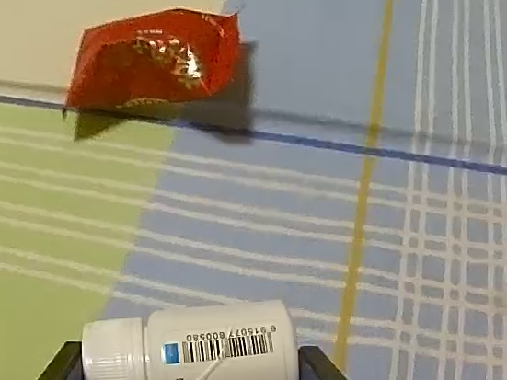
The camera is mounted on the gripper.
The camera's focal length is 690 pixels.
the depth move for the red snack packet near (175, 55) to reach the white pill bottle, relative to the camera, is closer
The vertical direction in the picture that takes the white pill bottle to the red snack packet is up.
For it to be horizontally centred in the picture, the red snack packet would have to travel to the right.
